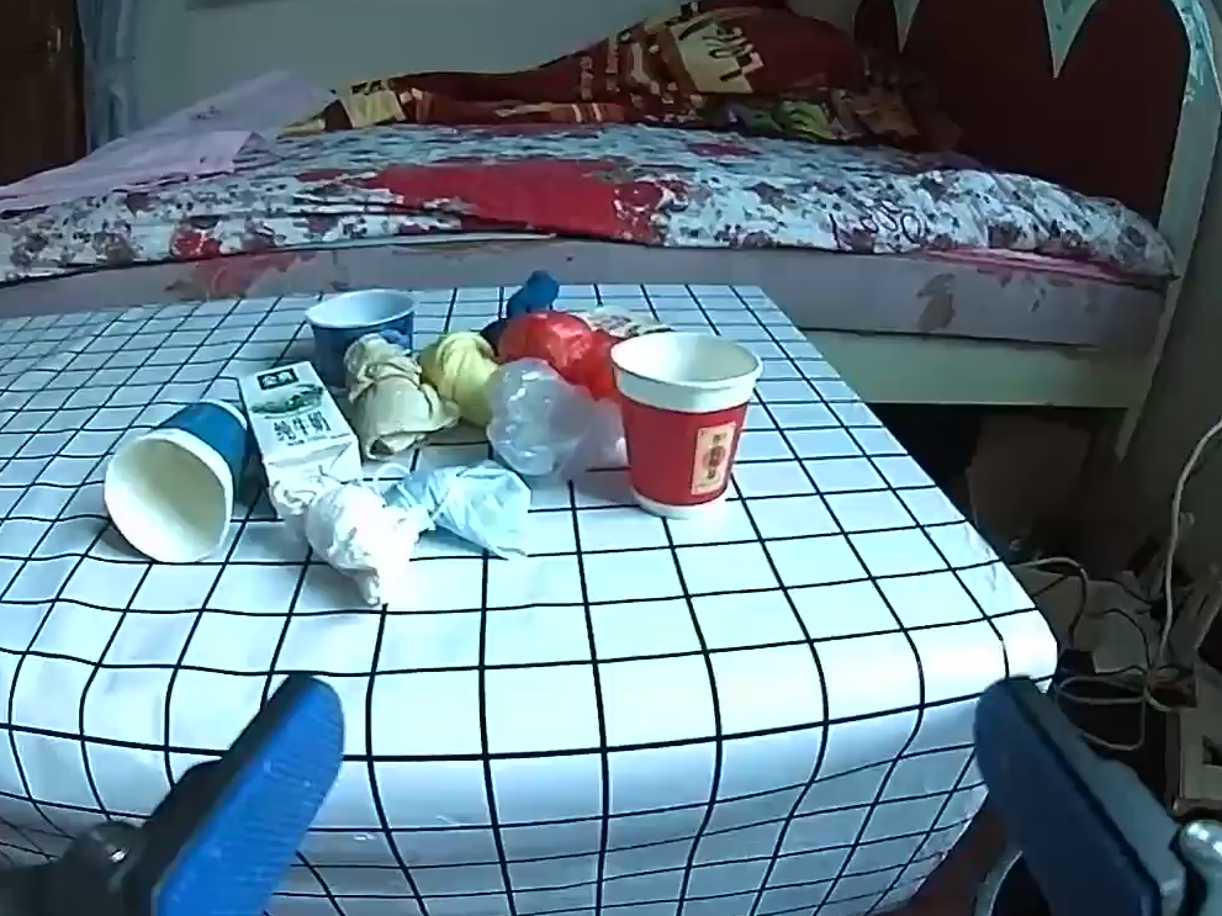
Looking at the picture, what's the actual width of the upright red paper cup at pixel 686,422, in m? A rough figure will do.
approximately 0.06 meters

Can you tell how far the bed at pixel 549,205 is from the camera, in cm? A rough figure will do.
approximately 76 centimeters

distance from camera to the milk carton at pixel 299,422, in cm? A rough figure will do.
approximately 38 centimeters

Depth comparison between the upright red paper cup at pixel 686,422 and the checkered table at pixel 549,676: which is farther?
the upright red paper cup

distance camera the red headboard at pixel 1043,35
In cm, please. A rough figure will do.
approximately 110 centimeters

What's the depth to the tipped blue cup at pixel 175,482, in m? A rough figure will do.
approximately 0.32 meters

